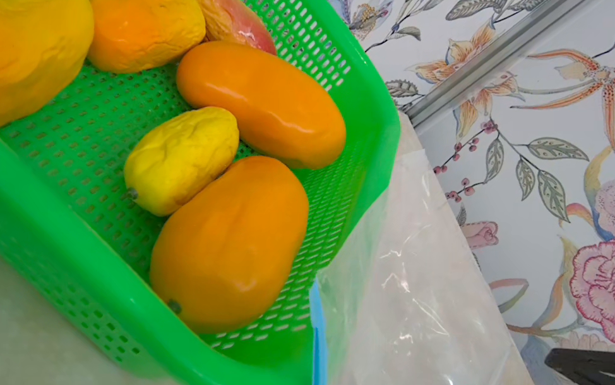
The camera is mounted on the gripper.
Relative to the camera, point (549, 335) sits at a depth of 70.1 centimeters.
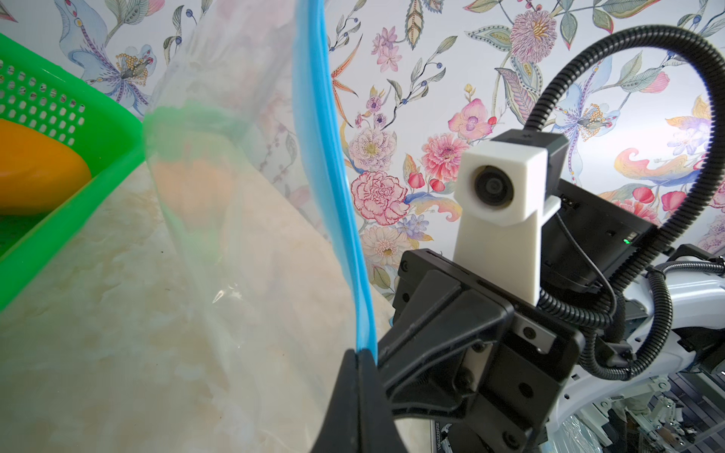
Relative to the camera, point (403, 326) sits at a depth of 12.2 centimeters.
